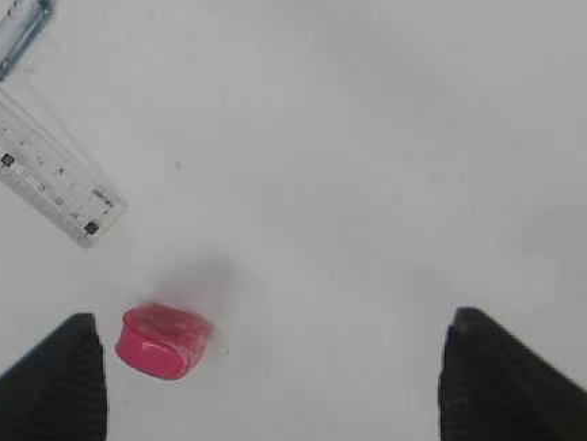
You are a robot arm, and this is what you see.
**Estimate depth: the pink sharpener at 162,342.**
29.8 cm

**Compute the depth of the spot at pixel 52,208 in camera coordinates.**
32.2 cm

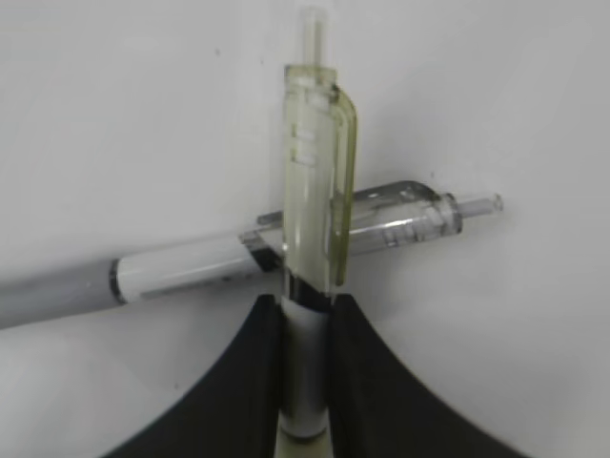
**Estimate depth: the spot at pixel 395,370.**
8.2 cm

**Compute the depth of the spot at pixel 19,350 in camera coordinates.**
12.3 cm

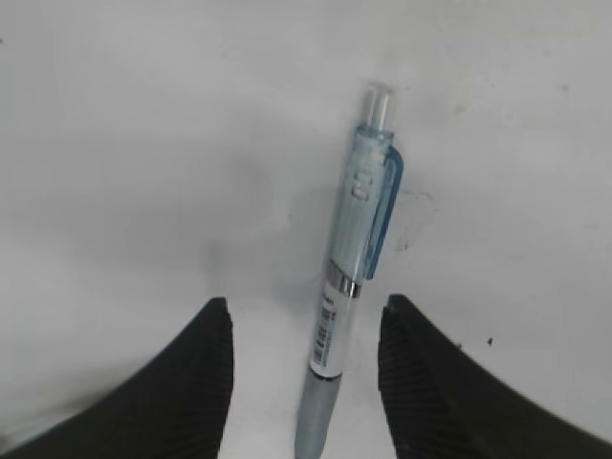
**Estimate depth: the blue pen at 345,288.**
14.7 cm

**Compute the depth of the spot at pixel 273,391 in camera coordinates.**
17.6 cm

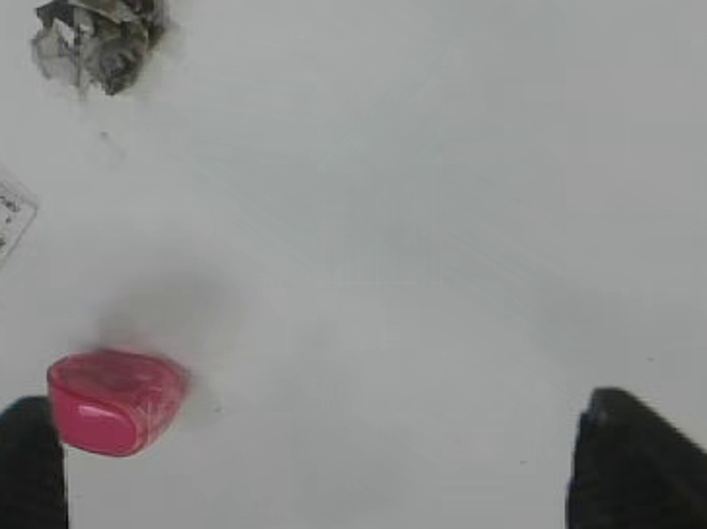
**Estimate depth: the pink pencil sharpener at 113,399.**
28.5 cm

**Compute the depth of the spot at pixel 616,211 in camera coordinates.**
28.6 cm

